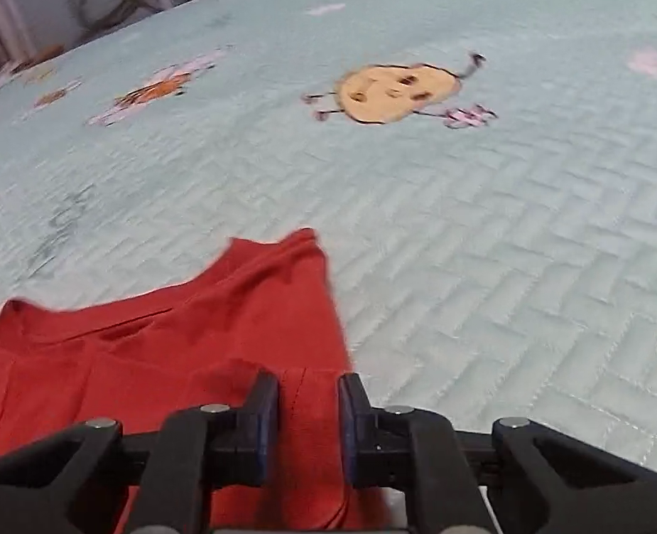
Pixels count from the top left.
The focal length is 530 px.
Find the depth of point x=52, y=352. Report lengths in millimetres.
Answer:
246
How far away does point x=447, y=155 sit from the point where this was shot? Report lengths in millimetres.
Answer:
291
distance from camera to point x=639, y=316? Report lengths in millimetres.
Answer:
176
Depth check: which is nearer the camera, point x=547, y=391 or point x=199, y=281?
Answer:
point x=547, y=391
